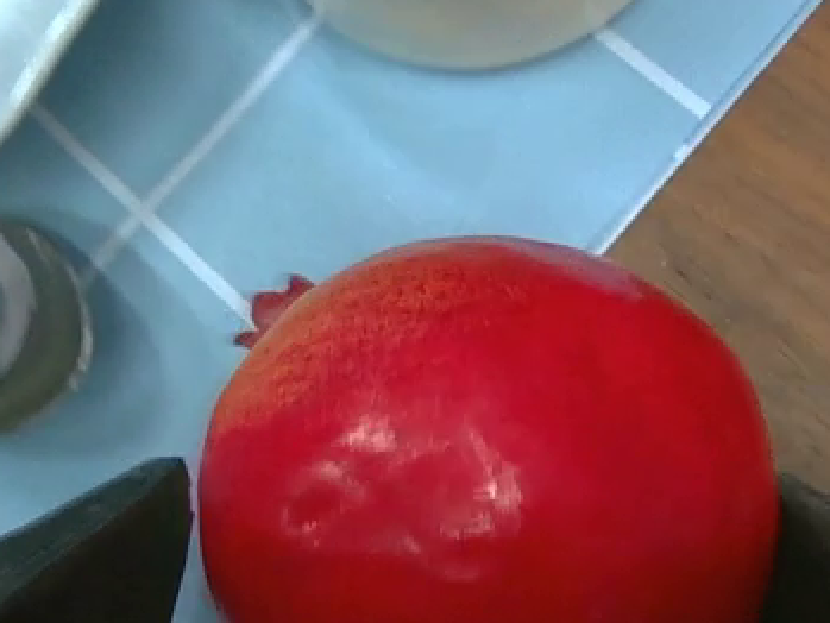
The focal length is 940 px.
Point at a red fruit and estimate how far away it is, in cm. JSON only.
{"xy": [488, 491], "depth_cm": 10.5}
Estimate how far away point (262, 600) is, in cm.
11.4
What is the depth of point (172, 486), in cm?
13.6
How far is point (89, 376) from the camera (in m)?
0.179
